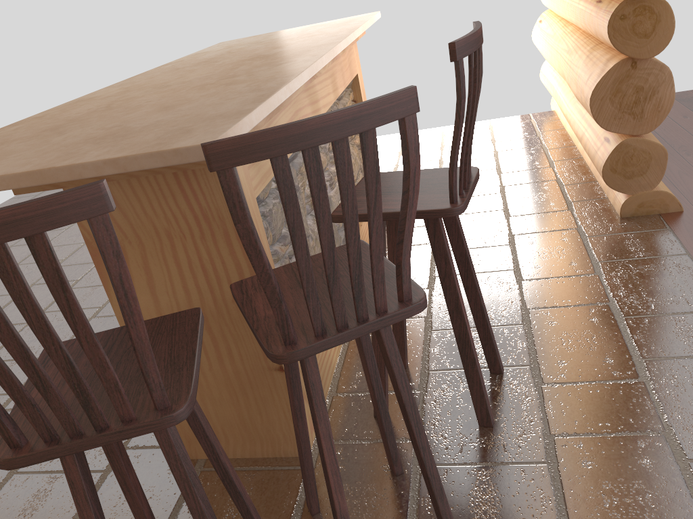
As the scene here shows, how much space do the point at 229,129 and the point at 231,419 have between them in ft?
3.83

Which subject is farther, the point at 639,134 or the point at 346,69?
the point at 346,69

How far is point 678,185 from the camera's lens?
12.0ft

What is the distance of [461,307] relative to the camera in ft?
6.49

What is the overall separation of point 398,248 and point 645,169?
255 cm

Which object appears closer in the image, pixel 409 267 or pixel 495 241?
pixel 409 267

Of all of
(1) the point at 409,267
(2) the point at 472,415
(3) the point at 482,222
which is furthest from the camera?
(3) the point at 482,222

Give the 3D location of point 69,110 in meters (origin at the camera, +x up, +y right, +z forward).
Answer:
(0.59, -1.09, 2.36)

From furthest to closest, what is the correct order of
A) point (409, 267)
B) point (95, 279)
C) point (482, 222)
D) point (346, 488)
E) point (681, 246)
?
point (95, 279), point (482, 222), point (681, 246), point (346, 488), point (409, 267)

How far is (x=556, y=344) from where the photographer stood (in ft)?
8.15

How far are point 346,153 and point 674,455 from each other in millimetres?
1523

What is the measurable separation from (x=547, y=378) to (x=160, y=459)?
5.00ft

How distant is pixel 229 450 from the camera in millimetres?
2227

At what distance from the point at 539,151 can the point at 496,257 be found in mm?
1818

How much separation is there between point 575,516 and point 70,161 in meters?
1.68

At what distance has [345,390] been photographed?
2.48 meters

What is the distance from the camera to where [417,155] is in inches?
45.5

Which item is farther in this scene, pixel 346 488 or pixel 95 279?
pixel 95 279

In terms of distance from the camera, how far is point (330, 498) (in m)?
1.50

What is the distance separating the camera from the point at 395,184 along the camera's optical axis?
2057mm

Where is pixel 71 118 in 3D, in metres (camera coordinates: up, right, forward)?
(0.50, -0.98, 2.13)

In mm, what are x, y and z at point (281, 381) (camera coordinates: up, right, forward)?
(-414, -221, 2035)

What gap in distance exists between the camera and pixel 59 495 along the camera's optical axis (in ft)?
7.37
